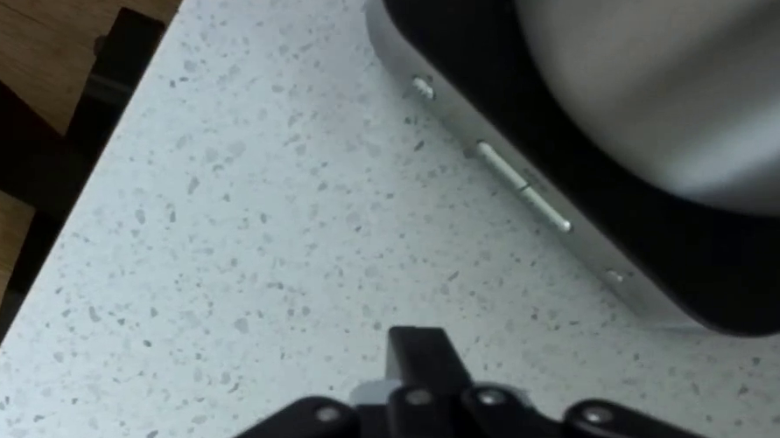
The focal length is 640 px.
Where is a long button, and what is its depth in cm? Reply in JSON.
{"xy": [486, 150], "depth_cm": 20.6}
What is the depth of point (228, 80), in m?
0.23
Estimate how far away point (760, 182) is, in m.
0.16
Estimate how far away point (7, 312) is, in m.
1.02
